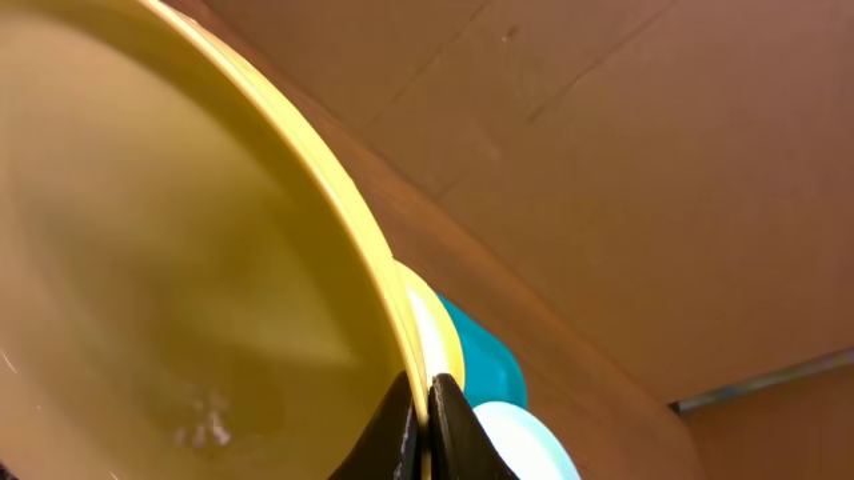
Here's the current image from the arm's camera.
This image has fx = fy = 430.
Where's the plate near [160, 268] relative to you, gripper frame, all three ways (m)? Answer in a sentence.
Answer: 0.069 m to the left, 0.017 m up and 0.027 m forward to get there.
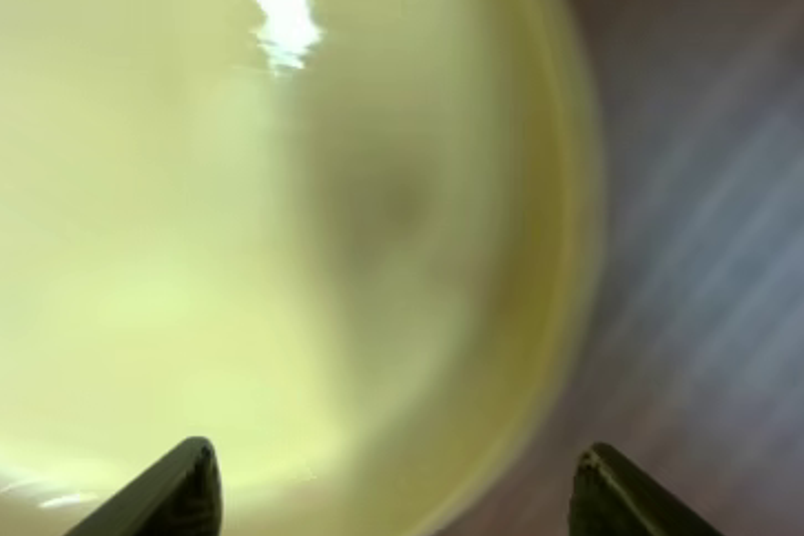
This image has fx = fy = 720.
Where's the plate near [134, 131] relative to you, gripper frame, all three ways (m)? Answer in a sentence.
Answer: 0.048 m to the left, 0.030 m up and 0.056 m forward to get there.
